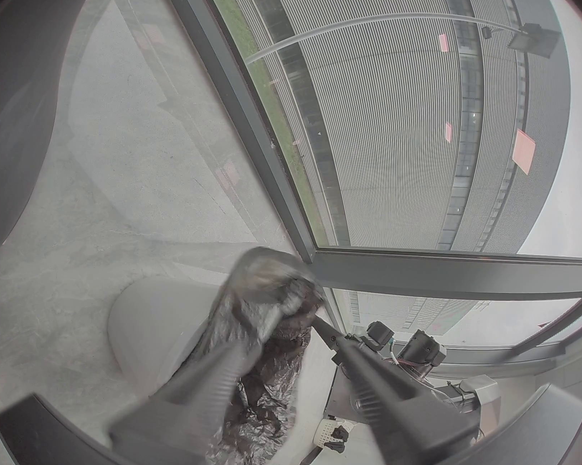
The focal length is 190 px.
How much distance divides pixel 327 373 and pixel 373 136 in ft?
6.17

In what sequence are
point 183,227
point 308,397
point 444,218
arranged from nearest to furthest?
point 183,227, point 444,218, point 308,397

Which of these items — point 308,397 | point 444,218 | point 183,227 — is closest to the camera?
point 183,227

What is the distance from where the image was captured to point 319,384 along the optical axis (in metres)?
1.26

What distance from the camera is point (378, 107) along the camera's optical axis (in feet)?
1.24

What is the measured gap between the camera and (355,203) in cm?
60.2

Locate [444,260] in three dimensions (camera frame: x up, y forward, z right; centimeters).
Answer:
(-9.9, 58.9, 59.1)

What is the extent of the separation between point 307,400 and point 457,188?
152.7 cm

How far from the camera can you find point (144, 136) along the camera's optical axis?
0.24 metres

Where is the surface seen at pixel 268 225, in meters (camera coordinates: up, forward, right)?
(0.022, 0.574, -0.070)

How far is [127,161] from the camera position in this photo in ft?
0.74

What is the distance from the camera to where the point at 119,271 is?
0.22 metres

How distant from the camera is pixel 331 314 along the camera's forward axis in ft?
3.89

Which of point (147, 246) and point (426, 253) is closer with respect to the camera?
point (147, 246)

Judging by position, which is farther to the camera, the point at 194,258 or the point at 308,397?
the point at 308,397

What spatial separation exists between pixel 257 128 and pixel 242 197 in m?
0.19

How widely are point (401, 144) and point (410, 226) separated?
29.7 cm

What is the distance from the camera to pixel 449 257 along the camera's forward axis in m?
0.59

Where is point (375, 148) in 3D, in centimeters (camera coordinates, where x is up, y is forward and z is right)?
(22.8, 45.4, 22.4)

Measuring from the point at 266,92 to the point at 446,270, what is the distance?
0.82 meters

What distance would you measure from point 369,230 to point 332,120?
16.06 inches

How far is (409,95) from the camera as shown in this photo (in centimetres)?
32.9

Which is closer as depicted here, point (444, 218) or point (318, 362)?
point (444, 218)
